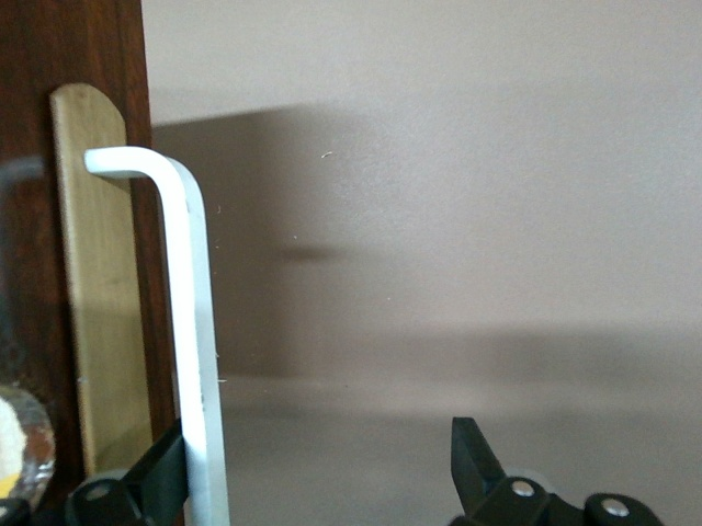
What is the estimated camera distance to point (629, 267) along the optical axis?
0.772 feet

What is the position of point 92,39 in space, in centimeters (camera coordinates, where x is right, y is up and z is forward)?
(-8.7, 7.6, 14.0)

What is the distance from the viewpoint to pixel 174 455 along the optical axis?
12.9cm

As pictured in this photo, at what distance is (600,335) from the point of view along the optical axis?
9.46 inches

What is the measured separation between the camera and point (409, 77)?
252mm

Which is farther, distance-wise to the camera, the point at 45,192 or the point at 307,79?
the point at 307,79

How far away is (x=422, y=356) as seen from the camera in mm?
260

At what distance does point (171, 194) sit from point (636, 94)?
24.4cm

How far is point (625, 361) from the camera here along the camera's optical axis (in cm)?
23.8

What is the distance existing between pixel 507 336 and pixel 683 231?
11.0 centimetres

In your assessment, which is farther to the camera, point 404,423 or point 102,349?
point 404,423

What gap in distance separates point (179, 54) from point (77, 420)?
9.55 inches

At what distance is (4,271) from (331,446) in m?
0.214

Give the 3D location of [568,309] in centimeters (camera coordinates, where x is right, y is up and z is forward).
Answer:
(12.3, -2.4, 24.3)

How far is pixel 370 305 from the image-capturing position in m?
0.265

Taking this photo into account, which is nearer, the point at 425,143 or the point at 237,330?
the point at 425,143

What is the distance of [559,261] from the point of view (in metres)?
0.242

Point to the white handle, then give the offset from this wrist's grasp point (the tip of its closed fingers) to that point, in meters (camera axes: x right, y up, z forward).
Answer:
(197, 362), offset (-0.035, 0.035, -0.040)
